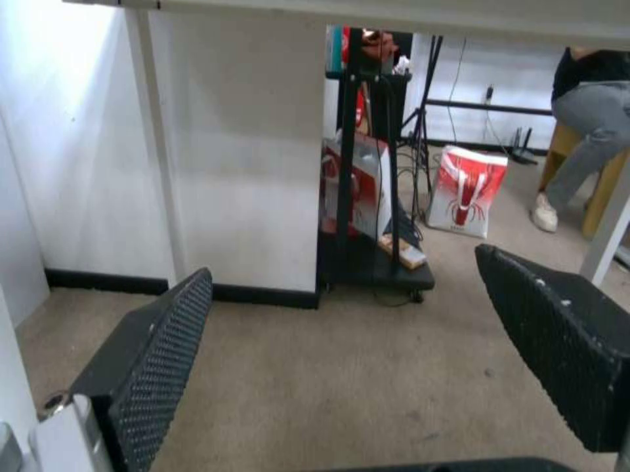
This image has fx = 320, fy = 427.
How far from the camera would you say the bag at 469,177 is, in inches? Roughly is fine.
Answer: 58
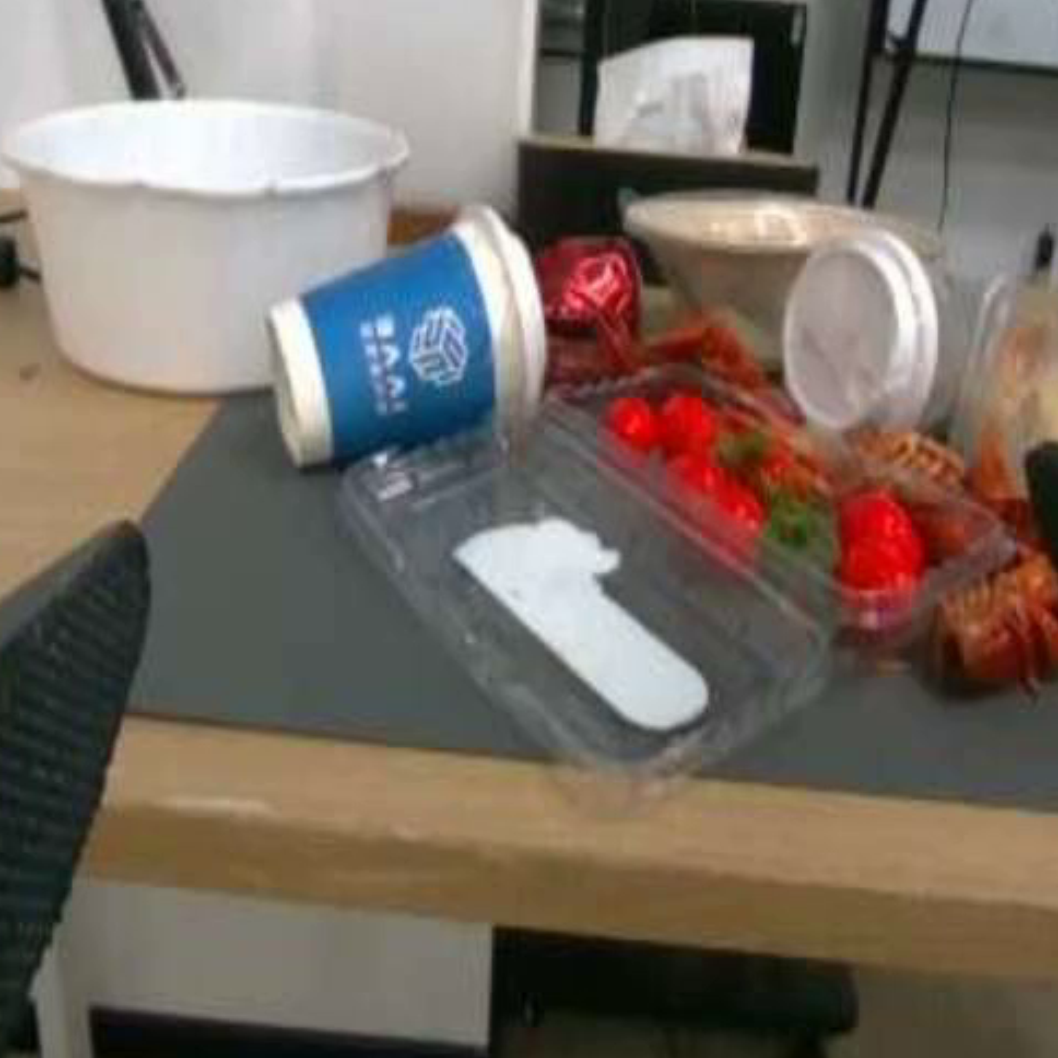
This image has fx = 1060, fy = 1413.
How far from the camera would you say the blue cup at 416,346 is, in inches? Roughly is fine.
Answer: 18
